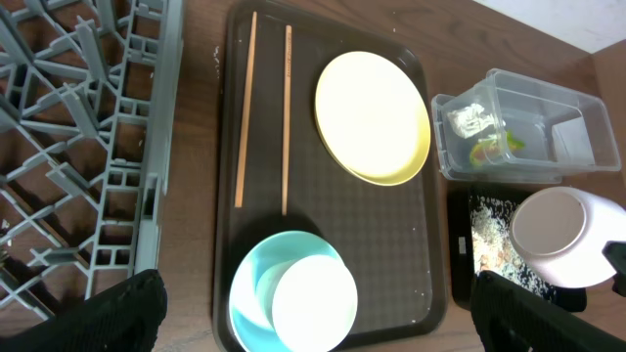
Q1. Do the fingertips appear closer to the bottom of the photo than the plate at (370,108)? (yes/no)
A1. Yes.

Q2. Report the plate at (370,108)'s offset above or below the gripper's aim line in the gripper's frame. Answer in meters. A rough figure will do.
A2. The up/down move of the end effector in its own frame that lines it up with the plate at (370,108) is 0.04 meters down.

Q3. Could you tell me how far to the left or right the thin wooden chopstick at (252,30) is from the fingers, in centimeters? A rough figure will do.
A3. For the thin wooden chopstick at (252,30): 7 centimeters left.

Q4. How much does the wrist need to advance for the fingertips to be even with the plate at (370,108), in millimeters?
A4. Looks like 365 millimeters.

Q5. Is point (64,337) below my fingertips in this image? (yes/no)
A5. Yes.

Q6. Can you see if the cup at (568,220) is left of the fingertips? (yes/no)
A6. no

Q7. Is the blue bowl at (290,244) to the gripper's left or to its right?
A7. Looks like left.

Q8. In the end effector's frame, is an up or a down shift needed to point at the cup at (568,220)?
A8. To aim directly at the cup at (568,220), the end effector must shift, in its own frame, down.

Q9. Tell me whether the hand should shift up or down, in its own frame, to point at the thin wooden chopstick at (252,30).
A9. In the gripper's own frame, the vertical direction toward the thin wooden chopstick at (252,30) is up.

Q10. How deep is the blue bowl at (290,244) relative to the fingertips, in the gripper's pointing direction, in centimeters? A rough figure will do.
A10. 17 centimeters from the fingertips.

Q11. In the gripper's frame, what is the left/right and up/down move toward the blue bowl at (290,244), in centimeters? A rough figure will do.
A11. The in-plane displacement from the gripper axis to the blue bowl at (290,244) amounts to 2 centimeters left and 12 centimeters down.

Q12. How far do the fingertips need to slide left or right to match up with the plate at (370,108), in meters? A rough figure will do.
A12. From here, 0.08 meters right.

